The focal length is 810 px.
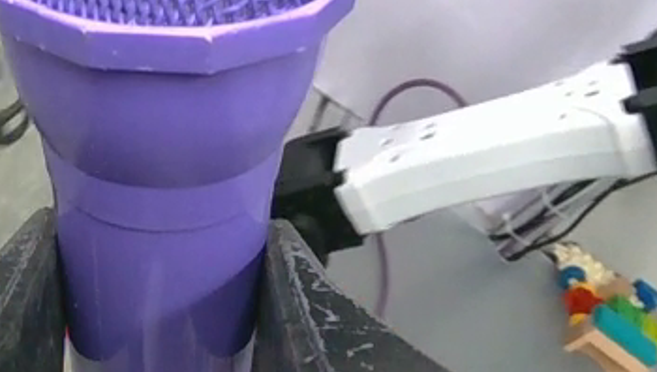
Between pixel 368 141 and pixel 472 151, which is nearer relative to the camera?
pixel 472 151

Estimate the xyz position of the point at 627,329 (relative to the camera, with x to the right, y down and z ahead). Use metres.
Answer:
(0.299, 0.144, 0.884)

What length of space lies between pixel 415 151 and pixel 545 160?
81mm

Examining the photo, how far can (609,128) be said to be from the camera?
0.503m

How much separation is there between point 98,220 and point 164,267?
0.011 m

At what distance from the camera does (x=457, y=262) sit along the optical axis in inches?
34.20

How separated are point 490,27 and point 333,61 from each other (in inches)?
6.54

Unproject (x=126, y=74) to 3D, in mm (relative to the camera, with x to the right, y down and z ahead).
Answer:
(-23, -13, 89)

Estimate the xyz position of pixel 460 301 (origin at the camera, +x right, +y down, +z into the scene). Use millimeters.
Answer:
(126, 112, 831)

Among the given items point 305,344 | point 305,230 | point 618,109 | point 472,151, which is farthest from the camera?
point 305,230

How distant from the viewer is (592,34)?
80.1 centimetres

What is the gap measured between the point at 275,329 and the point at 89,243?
0.034 meters

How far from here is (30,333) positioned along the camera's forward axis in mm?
87

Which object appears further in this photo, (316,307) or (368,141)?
(368,141)

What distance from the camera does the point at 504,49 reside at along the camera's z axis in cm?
82.8

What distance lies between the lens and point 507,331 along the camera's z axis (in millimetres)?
850

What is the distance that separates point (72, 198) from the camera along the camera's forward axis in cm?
10.9

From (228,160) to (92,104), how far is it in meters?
0.019

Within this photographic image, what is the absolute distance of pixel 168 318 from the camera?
0.119 m

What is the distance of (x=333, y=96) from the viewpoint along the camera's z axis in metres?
0.908

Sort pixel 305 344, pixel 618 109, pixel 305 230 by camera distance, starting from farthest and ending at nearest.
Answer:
1. pixel 305 230
2. pixel 618 109
3. pixel 305 344

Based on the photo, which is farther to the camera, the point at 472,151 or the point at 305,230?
the point at 305,230
